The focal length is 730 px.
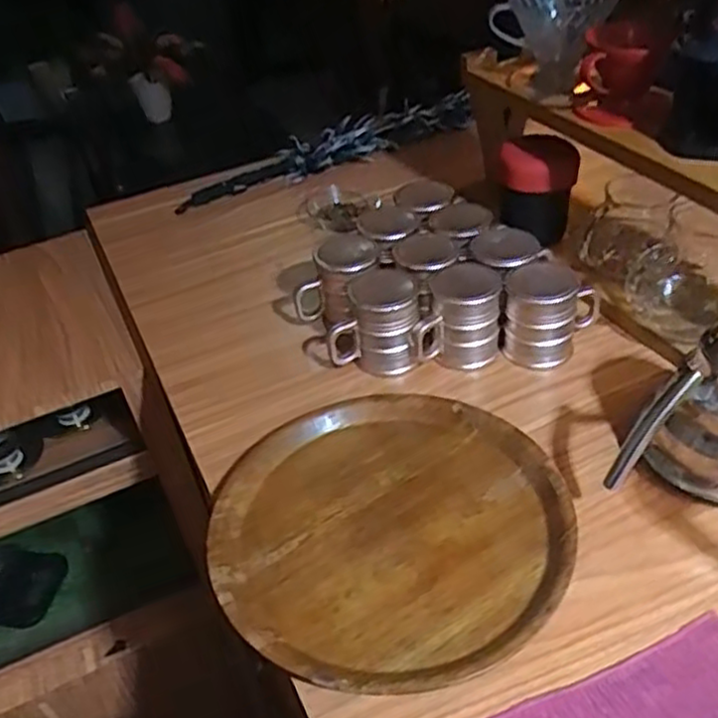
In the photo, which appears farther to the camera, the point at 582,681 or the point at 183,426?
the point at 183,426

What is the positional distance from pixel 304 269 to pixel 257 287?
0.062 meters

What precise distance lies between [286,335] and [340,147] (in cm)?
39.5

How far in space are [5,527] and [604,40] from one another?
2.875 ft

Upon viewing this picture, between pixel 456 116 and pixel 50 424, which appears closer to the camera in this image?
pixel 50 424

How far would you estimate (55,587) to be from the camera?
3.607ft

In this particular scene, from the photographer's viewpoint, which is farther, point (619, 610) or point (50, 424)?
point (50, 424)

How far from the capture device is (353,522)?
604 mm

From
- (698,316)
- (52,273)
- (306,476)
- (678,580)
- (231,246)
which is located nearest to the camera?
(678,580)

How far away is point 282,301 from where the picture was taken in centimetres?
86.5

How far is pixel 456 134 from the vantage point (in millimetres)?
1146

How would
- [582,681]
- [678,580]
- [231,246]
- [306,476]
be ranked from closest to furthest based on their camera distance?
[582,681]
[678,580]
[306,476]
[231,246]

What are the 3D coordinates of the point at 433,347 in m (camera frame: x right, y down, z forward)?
(0.075, -0.012, 0.737)

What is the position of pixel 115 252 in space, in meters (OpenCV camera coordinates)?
(-0.342, -0.149, 1.036)

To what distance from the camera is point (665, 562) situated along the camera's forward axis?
55.8 centimetres

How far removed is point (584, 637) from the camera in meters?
0.515

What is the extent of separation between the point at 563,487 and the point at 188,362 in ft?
1.422

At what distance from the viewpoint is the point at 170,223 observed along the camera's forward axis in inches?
40.87

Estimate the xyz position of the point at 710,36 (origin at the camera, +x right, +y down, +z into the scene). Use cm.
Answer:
(28.0, -25.6, 58.6)

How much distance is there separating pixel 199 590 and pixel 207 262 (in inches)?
18.72

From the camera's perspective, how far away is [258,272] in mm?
937

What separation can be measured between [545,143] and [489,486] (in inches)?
15.56

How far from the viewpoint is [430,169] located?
115.9 centimetres
